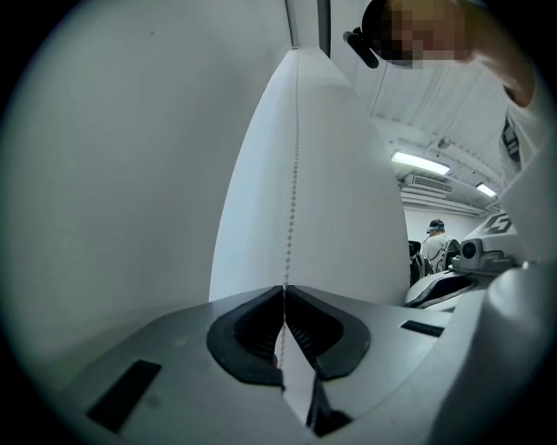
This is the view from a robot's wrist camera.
[INFO] the surface at (351, 322) / the surface at (258, 304) distance (meters): 0.05
[INFO] the surface at (377, 123) or the surface at (357, 308) farther away: surface at (377, 123)
[INFO] the surface at (335, 307) depth (from camera) (meters): 0.06
[INFO] distance between the surface at (357, 308) and the surface at (255, 310) (meters): 0.06
